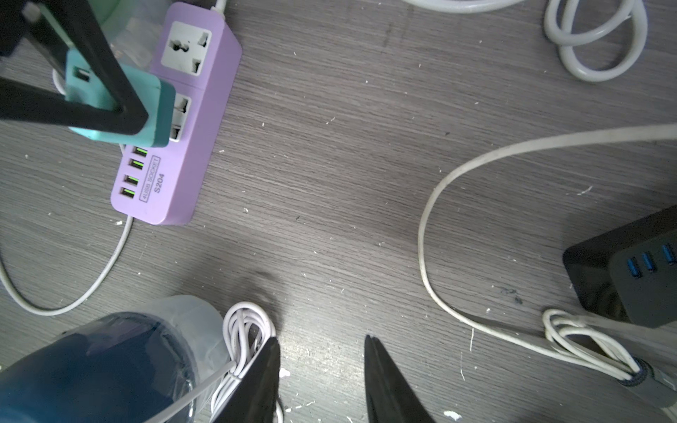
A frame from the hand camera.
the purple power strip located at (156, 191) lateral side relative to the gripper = left
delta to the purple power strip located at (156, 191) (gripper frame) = left: 13.0 cm, up: 2.2 cm, forward: 10.4 cm
